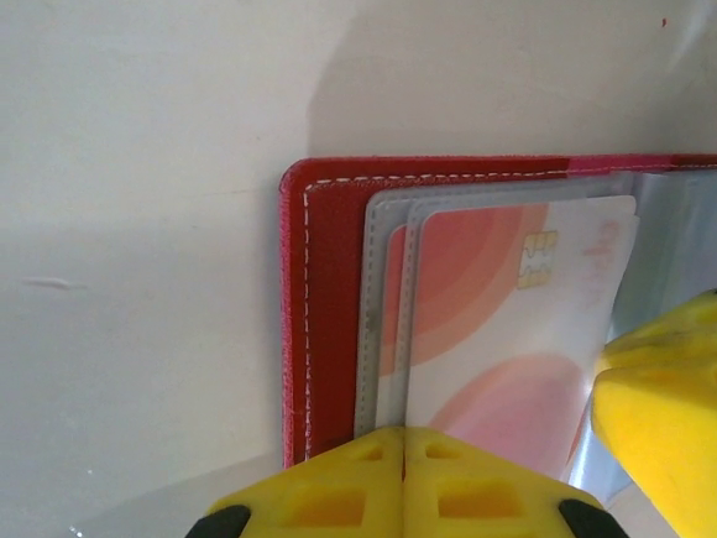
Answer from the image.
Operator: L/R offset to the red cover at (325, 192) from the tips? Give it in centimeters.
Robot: About 1.2 centimeters to the left.
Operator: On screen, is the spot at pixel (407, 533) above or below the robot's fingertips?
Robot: The spot at pixel (407, 533) appears below the robot's fingertips in the picture.
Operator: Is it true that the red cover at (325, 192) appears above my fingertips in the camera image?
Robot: Yes.
